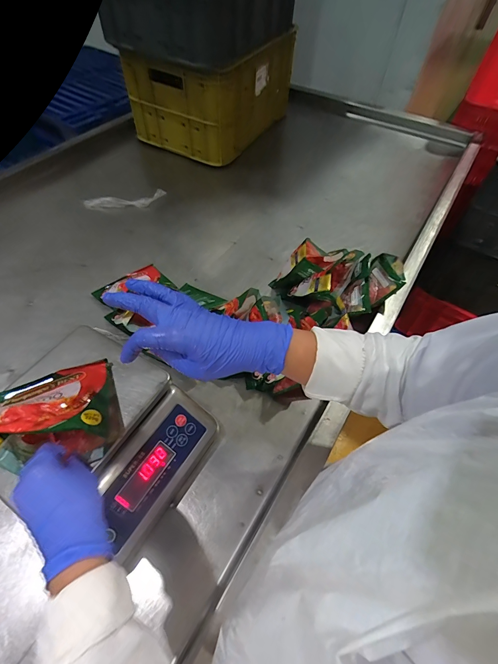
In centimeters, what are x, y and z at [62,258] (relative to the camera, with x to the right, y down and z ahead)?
(-44.0, -17.3, 75.2)

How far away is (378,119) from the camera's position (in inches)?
46.25

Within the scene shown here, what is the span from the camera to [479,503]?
13.5cm

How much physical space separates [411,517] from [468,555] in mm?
26

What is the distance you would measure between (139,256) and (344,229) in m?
0.53

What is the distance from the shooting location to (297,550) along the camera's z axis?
0.17m

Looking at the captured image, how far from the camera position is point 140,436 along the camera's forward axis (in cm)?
42.8

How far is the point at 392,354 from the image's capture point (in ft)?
1.08

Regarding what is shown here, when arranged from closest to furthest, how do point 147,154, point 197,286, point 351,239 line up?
point 197,286, point 351,239, point 147,154

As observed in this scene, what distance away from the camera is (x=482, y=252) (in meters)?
1.02

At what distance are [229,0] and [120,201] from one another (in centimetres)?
51.5

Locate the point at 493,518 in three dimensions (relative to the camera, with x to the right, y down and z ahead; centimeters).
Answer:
(9.8, 7.5, 12.8)

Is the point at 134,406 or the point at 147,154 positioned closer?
the point at 134,406

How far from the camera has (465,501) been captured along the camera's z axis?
13.9 cm

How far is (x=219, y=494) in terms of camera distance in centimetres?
45.3

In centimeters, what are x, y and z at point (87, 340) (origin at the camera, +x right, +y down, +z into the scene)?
(-25.1, 1.4, 49.5)

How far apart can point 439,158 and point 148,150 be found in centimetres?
99.9

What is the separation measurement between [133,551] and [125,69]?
1.19m

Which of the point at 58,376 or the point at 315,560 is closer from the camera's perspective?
the point at 315,560

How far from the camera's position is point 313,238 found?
84.3 centimetres

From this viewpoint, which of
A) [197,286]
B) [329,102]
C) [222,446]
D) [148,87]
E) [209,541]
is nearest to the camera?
[209,541]

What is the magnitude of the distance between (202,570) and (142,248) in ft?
2.18

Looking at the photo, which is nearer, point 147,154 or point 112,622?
point 112,622
